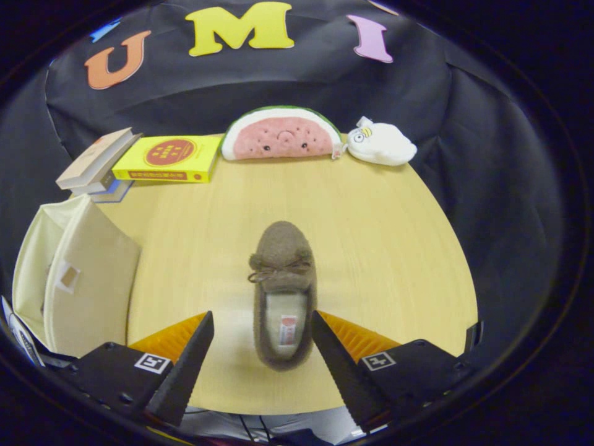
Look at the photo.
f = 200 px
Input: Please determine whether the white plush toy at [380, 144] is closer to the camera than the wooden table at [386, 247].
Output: no
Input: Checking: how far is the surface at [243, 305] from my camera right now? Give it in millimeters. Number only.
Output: 256
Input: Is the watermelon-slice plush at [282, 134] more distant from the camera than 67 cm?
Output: no
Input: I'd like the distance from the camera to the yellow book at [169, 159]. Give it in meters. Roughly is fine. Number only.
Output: 0.39
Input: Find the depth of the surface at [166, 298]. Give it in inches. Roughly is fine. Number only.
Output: 9
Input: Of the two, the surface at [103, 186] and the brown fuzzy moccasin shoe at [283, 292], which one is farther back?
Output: surface at [103, 186]
